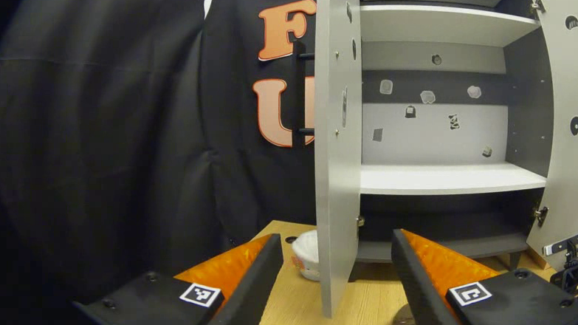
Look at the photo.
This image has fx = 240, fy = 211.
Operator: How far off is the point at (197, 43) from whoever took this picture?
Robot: 1.113 m
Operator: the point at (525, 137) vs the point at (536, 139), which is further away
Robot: the point at (525, 137)
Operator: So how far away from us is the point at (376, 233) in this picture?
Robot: 0.600 m
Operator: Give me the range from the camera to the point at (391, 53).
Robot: 0.591 m
